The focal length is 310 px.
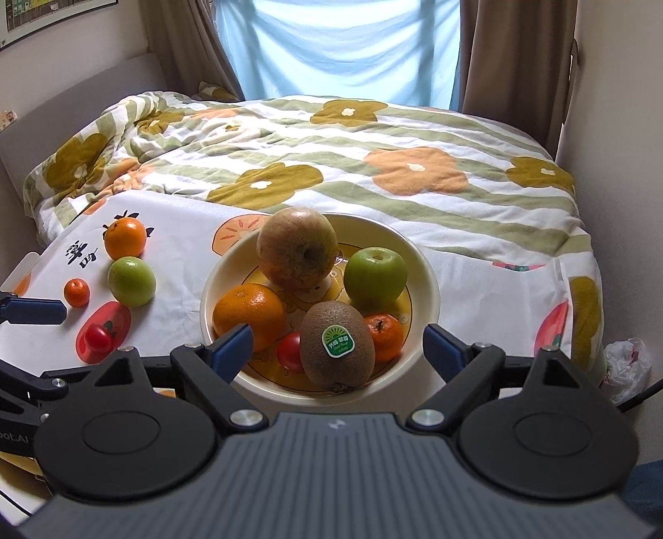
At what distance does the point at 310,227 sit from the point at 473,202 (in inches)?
22.47

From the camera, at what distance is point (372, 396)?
215 mm

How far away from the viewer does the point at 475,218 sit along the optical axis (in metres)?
0.643

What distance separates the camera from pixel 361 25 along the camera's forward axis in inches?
46.87

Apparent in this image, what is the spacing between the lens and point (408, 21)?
3.664 ft

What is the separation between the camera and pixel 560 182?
0.702 metres

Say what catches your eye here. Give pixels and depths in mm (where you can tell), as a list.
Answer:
- kiwi (338, 350): 185 mm
- plastic bag (628, 365)
- cherry tomato (98, 338): 233 mm
- small tangerine (385, 336): 216 mm
- cream bowl (429, 270): 258 mm
- green apple (375, 276): 242 mm

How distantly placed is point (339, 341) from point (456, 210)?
1.886 feet

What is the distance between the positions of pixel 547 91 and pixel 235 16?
5.315 feet

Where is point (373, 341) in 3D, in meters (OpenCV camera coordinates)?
(0.028, 0.062, 0.216)

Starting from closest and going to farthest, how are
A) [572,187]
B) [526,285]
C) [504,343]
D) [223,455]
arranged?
[223,455] < [504,343] < [526,285] < [572,187]

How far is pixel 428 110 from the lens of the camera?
1.066 metres

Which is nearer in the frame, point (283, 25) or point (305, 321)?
point (305, 321)

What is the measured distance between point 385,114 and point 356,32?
0.597 metres

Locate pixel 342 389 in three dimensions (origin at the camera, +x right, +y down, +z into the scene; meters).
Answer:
(0.005, 0.087, 0.187)

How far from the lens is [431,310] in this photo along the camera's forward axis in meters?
0.230

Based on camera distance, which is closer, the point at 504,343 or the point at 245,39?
the point at 504,343

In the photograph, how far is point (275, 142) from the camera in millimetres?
998
